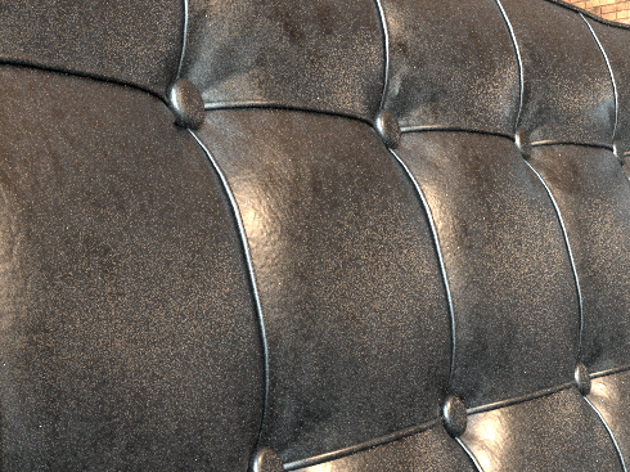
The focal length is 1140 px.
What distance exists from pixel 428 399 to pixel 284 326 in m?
0.13

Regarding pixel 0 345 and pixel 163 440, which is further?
pixel 163 440

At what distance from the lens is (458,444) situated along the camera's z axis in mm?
654

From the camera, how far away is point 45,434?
1.25 ft

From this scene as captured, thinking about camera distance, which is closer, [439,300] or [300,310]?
[300,310]

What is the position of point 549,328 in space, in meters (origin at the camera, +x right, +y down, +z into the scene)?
(0.15, 0.06, 0.73)

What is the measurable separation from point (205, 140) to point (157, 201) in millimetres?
78

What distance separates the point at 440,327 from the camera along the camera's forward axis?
2.09ft

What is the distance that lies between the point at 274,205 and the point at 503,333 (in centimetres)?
21

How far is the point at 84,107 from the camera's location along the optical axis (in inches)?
17.6

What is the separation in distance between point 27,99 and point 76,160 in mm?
28

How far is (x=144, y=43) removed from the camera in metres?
0.50

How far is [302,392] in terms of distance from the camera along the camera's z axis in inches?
20.9

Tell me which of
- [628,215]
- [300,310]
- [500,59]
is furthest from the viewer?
[628,215]

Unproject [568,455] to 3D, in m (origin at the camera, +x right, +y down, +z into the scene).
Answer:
(0.16, 0.14, 0.71)

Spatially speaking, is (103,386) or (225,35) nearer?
(103,386)

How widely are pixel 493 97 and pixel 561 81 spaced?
0.12 m

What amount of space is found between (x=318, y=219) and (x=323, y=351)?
0.07 metres

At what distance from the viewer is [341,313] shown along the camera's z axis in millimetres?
559

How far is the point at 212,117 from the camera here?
55 cm

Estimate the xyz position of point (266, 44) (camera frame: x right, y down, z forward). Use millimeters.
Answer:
(-24, -96, 575)

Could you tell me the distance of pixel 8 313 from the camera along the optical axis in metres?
0.38

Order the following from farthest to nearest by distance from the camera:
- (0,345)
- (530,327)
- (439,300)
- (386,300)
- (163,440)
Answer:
(530,327) → (439,300) → (386,300) → (163,440) → (0,345)
